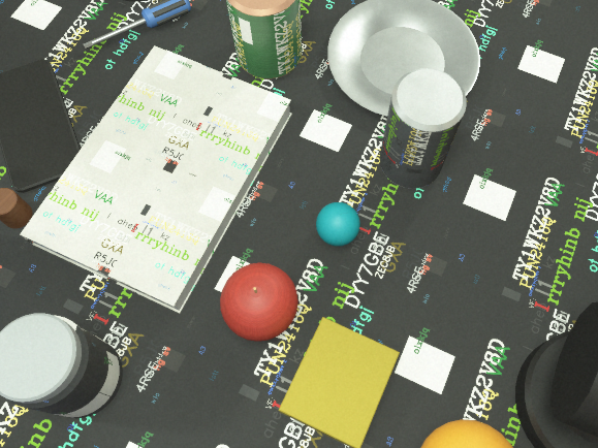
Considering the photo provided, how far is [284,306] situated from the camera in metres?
0.53

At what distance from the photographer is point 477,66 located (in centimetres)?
65.8

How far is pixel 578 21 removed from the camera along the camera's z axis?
0.70 meters

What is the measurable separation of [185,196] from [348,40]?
261 millimetres

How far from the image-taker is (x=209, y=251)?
1.942 feet

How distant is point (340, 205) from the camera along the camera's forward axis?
57.5 cm

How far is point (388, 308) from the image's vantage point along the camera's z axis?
1.891 ft

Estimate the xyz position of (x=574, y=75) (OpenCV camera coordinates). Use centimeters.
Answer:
(31.4, -16.9, 67.0)

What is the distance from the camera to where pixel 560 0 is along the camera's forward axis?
712 millimetres

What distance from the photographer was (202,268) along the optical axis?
1.955ft

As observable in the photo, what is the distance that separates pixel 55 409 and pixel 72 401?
1.4 centimetres

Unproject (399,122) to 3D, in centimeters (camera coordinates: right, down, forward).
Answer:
(8.8, -8.9, 52.5)

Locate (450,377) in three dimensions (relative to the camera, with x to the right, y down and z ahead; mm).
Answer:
(139, 140, 551)

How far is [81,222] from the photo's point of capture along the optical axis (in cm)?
59.0
